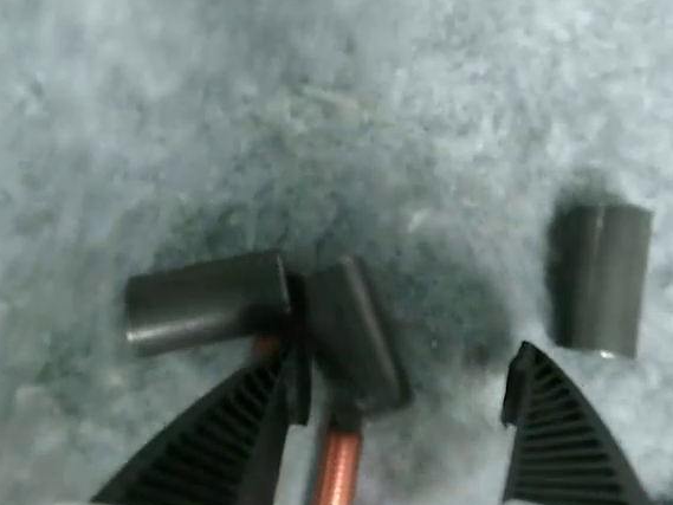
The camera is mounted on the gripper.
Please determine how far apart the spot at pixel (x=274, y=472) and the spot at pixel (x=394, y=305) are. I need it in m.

0.044m

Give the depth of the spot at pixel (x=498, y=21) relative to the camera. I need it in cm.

13.4cm

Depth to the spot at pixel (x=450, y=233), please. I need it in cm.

12.6cm

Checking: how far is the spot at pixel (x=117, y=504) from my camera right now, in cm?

7.8cm

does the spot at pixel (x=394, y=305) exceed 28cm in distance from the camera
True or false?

False

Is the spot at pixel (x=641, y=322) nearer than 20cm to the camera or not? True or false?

True

